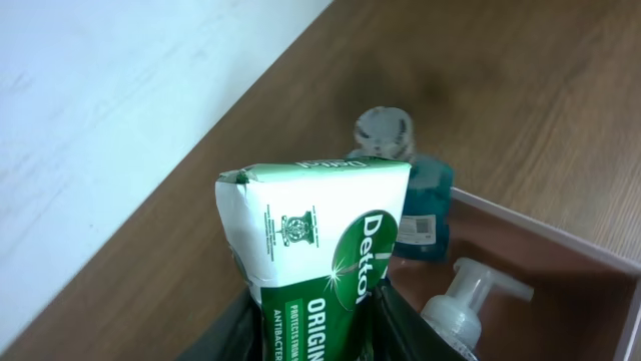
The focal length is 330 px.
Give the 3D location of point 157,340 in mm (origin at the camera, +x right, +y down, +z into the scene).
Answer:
(-175, 170, 345)

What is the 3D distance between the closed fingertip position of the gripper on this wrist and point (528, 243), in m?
0.203

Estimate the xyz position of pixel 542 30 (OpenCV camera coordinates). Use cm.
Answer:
(29.2, -19.9, 42.4)

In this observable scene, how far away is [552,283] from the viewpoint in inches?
10.11

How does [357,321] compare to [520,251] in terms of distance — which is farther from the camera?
[520,251]

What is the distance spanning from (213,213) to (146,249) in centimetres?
10.0

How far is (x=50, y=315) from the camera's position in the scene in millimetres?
405

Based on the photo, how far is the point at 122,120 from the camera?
1.335 feet

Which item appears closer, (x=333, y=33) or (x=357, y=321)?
(x=357, y=321)

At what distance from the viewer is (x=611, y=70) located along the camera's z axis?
36.2 centimetres

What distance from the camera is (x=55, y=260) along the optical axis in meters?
0.408

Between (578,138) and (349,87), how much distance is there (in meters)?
0.281

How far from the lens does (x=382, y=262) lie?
84 mm

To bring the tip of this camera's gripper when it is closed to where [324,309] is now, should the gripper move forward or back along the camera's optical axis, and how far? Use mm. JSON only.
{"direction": "back", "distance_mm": 18}

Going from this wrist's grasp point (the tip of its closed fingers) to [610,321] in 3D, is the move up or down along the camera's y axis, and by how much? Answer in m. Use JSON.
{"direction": "down", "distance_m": 0.055}

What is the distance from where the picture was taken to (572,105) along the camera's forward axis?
352mm

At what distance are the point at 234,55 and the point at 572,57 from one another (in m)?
0.452

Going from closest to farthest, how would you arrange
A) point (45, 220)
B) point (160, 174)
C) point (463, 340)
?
1. point (463, 340)
2. point (45, 220)
3. point (160, 174)

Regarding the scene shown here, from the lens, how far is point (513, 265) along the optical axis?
0.274 metres

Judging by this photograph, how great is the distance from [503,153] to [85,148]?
479mm

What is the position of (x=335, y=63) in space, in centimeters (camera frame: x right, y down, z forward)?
(2.2, -18.6, 51.4)

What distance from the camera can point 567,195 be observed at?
303 millimetres

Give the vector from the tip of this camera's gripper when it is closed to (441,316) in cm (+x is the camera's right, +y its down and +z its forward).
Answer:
(9.1, 6.7, 14.8)

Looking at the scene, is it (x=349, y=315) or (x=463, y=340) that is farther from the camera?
(x=463, y=340)

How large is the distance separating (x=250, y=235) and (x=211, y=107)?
478 mm

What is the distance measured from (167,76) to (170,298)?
0.281 m

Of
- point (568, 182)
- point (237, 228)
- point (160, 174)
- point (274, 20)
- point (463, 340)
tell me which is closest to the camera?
point (237, 228)
